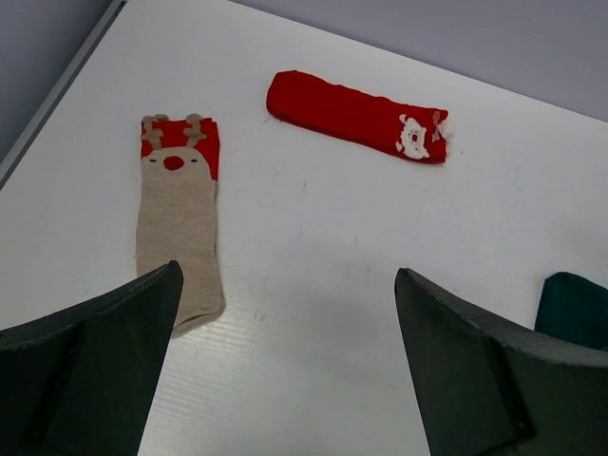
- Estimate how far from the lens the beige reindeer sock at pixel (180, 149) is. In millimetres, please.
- It's 412 millimetres away.
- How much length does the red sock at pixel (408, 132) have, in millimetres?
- My estimate is 234 millimetres.
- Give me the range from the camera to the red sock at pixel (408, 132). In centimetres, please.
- About 47.9 centimetres from the camera.
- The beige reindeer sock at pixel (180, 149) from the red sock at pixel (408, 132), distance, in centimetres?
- Best guess: 28.3 centimetres.
